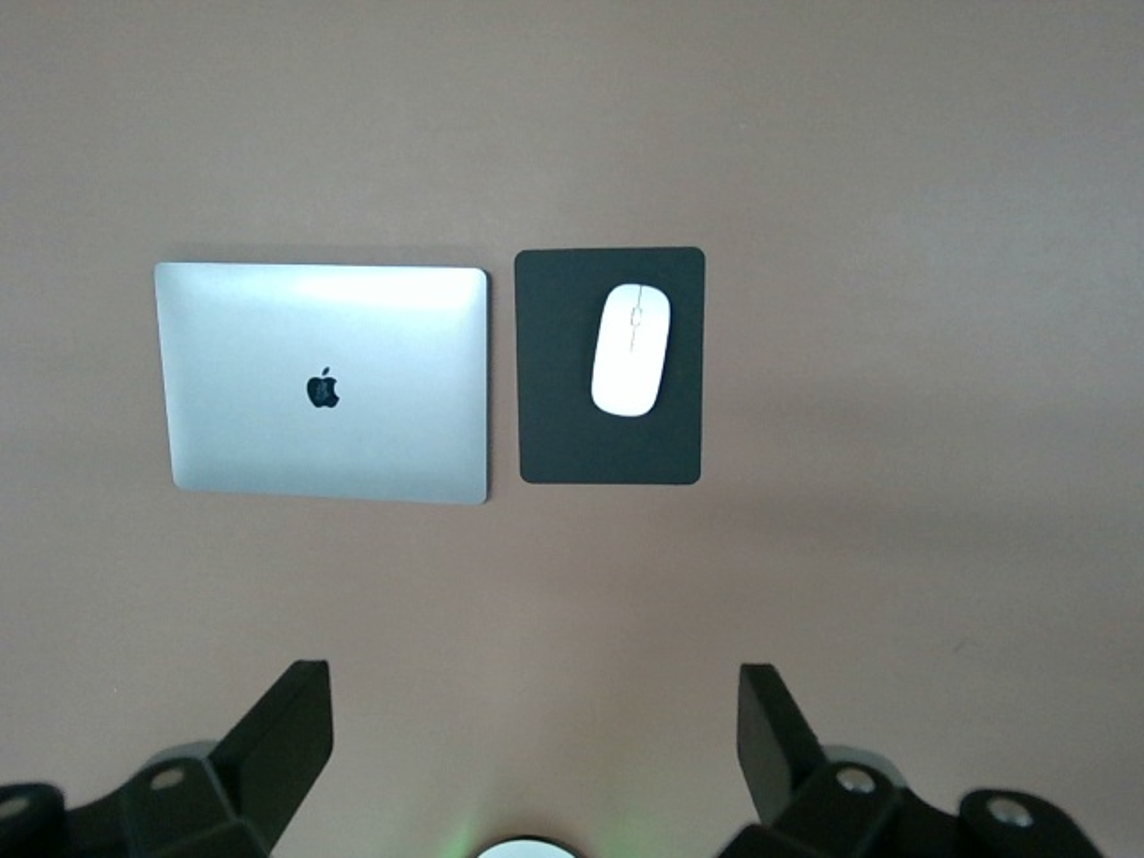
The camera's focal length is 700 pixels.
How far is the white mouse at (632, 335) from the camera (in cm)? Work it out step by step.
Physical size ~ 11.1 cm
Edge pixels: (620, 416), (641, 285)
Apparent size = sqrt((641 - 620)**2 + (416 - 285)**2) = 133 px
Depth = focal length * physical size / apparent size = 700 * 11.1 / 133 = 58.4 cm
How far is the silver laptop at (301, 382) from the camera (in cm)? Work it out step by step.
Physical size ~ 30.3 cm
Edge pixels: (165, 380), (486, 385)
Apparent size = sqrt((486 - 165)**2 + (385 - 380)**2) = 321 px
Depth = focal length * physical size / apparent size = 700 * 30.3 / 321 = 66.1 cm
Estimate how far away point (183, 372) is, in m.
0.64
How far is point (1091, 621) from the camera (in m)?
0.63
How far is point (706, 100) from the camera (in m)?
0.56
